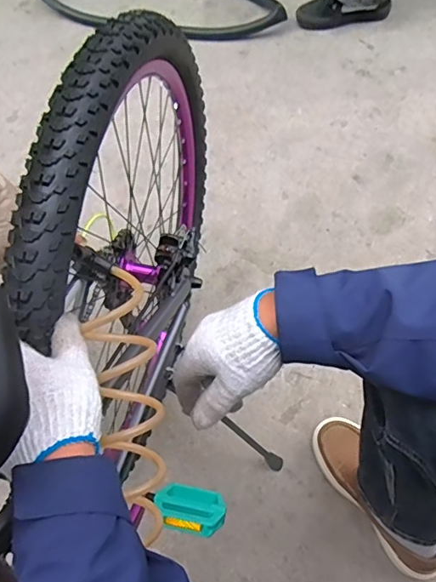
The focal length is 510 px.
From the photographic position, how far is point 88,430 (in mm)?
372

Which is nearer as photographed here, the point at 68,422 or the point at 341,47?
the point at 68,422

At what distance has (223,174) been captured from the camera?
1241 millimetres

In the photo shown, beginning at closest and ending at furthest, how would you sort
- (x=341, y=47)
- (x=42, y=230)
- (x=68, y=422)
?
(x=68, y=422), (x=42, y=230), (x=341, y=47)

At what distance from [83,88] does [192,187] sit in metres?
0.502

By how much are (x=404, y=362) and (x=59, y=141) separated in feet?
1.084

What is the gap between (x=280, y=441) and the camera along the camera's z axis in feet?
2.983

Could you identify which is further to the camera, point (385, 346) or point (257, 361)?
point (257, 361)

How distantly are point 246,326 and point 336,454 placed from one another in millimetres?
489

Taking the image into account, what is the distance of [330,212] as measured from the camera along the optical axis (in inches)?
44.87

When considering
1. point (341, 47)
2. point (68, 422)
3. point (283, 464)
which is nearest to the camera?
point (68, 422)

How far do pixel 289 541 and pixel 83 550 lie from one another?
1.999 ft

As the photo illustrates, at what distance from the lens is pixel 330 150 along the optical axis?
4.044 ft

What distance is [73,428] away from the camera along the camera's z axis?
36.7 centimetres

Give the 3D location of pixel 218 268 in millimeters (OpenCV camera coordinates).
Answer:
(2, -48, 1109)

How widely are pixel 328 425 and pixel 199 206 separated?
0.476 m

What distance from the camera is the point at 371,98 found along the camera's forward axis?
4.249 feet

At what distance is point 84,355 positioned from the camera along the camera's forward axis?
0.422 metres

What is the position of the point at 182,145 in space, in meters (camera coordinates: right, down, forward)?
(-0.060, -0.246, 0.870)

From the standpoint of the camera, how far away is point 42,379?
378 mm

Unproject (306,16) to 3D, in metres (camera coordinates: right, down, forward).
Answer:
(0.246, -0.758, 1.428)

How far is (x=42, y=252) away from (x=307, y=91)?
43.31 inches

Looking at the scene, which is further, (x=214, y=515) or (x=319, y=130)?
(x=319, y=130)
